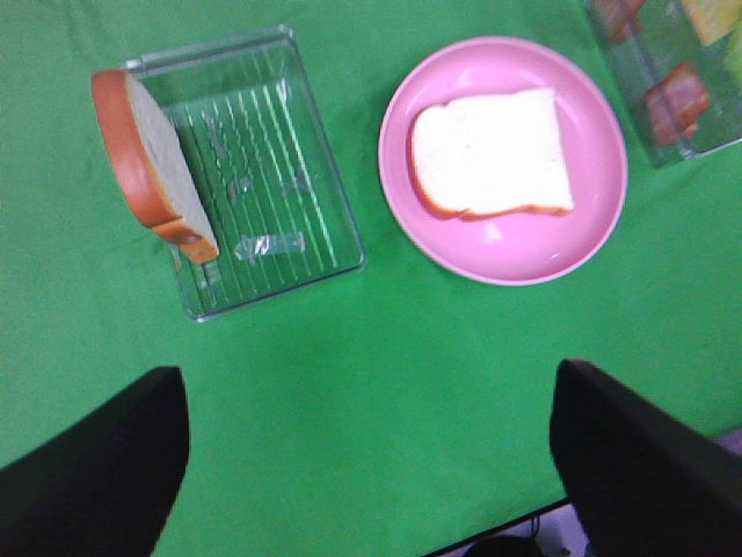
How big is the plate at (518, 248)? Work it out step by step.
Physical span ≈ 20.9 cm
Opposite edges: (503, 37), (503, 284)
Apparent span = 284 − 37 = 247 px
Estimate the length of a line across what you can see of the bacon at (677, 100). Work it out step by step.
Physical span ≈ 5.8 cm
Opposite edges: (671, 73), (687, 139)
Apparent span = √((687 − 671)² + (139 − 73)²) = 68 px
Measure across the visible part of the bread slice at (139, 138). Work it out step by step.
Physical span ≈ 11.7 cm
Opposite edges: (114, 70), (181, 248)
Apparent span = √((181 − 114)² + (248 − 70)²) = 190 px
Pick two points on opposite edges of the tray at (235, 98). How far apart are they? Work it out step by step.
Physical span ≈ 19.8 cm
Opposite edges: (198, 44), (278, 293)
Apparent span = √((278 − 198)² + (293 − 44)²) = 262 px
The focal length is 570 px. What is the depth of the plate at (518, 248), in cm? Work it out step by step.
Depth = focal length × physical span ÷ apparent span = 570 × 20.9 ÷ 247 = 48.2 cm
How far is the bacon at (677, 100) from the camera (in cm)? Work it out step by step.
Depth = focal length × physical span ÷ apparent span = 570 × 5.8 ÷ 68 = 48.6 cm
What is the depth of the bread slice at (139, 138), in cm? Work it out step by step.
Depth = focal length × physical span ÷ apparent span = 570 × 11.7 ÷ 190 = 35.1 cm
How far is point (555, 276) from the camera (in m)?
0.46
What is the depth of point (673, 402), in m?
0.48
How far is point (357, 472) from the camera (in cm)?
43.4
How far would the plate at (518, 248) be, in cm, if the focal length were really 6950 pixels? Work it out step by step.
Depth = focal length × physical span ÷ apparent span = 6950 × 20.9 ÷ 247 = 588.1 cm
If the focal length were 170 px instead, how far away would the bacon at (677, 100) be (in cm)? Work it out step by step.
Depth = focal length × physical span ÷ apparent span = 170 × 5.8 ÷ 68 = 14.5 cm
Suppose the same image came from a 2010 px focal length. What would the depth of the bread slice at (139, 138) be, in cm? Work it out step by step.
Depth = focal length × physical span ÷ apparent span = 2010 × 11.7 ÷ 190 = 123.8 cm
